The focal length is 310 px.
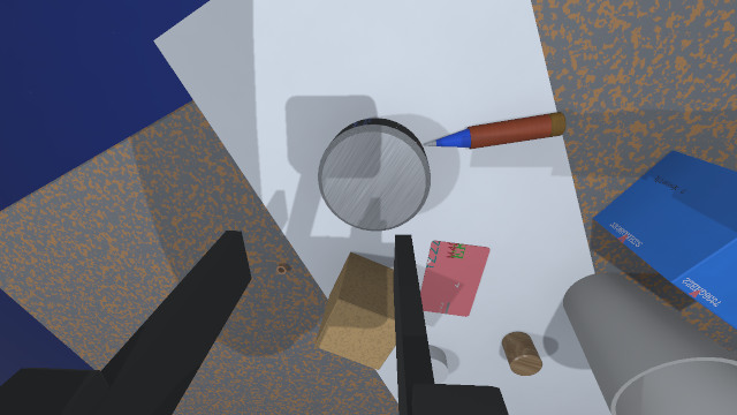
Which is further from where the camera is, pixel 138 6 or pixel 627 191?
pixel 138 6

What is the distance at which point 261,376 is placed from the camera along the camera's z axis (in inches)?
15.50

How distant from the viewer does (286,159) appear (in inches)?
10.31

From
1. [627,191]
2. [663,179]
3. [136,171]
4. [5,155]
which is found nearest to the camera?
[663,179]

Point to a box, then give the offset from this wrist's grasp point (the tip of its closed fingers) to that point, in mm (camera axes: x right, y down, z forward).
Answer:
[361, 314], offset (14, 64, 117)

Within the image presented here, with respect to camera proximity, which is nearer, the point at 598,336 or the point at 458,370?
the point at 598,336

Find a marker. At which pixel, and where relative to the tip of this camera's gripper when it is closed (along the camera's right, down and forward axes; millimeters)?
(506, 131), offset (118, -74, 94)

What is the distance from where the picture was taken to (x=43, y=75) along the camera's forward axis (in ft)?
2.962

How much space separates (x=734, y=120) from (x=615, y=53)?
0.338ft

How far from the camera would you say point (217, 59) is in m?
0.232

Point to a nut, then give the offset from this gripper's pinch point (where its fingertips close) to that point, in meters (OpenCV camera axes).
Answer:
(282, 271), offset (-0.068, 0.045, 0.187)

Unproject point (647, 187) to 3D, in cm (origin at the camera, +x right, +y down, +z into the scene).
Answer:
(21.1, -1.5, 23.1)

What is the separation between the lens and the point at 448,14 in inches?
8.12

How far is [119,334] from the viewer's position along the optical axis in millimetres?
384

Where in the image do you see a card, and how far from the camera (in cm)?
[453,277], 29.8 cm

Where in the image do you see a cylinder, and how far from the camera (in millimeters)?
(522,354), 297 millimeters

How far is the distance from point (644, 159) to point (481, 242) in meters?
0.136

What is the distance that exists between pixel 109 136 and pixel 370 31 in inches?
43.98

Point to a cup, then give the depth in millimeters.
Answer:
[645, 344], 208 millimeters

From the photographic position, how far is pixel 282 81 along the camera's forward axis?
0.769 feet

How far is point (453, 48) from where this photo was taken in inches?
8.46

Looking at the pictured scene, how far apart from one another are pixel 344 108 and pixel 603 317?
26.2cm

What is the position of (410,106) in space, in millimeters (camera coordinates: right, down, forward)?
(32, -77, 234)
